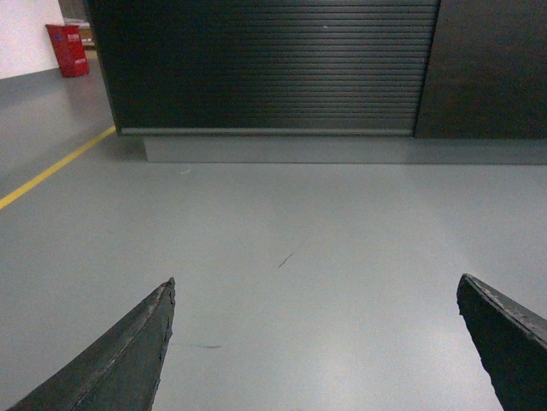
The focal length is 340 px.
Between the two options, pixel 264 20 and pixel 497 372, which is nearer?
pixel 497 372

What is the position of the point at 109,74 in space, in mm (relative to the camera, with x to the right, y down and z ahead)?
(-775, -623, 1532)

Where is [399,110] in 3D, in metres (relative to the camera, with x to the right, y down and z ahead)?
(0.512, -0.443, 1.496)

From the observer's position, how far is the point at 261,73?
1.467 meters

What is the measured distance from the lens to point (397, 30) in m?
1.337

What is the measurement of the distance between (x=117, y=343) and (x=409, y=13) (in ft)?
5.079

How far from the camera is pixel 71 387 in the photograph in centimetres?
6.4

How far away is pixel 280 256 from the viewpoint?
1.050m

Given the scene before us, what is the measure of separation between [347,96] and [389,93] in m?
0.176

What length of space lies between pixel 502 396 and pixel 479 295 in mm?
24

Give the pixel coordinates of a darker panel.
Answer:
[488,69]

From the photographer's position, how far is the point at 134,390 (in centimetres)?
7.8

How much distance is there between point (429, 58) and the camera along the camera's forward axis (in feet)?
4.502

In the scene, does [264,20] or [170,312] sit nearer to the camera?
[170,312]

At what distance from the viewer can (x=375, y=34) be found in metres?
1.354

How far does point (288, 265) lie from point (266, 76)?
874 millimetres

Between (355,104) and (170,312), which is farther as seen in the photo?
(355,104)

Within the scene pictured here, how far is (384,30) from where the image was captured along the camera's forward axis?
52.83 inches
